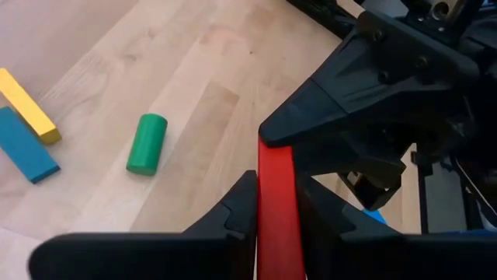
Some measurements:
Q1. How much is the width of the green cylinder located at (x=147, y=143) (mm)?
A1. The physical width of the green cylinder located at (x=147, y=143) comes out to 29 mm.

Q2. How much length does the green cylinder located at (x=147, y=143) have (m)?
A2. The length of the green cylinder located at (x=147, y=143) is about 0.066 m.

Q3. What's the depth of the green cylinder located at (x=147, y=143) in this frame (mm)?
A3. Measured from the camera, the green cylinder located at (x=147, y=143) is 260 mm away.

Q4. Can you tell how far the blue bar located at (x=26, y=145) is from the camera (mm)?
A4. The depth of the blue bar located at (x=26, y=145) is 223 mm.

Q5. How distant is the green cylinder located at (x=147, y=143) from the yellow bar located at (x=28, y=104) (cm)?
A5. The segment joining the yellow bar located at (x=28, y=104) and the green cylinder located at (x=147, y=143) has a length of 10.9 cm.

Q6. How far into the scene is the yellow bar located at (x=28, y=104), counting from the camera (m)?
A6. The yellow bar located at (x=28, y=104) has a depth from the camera of 0.230 m.

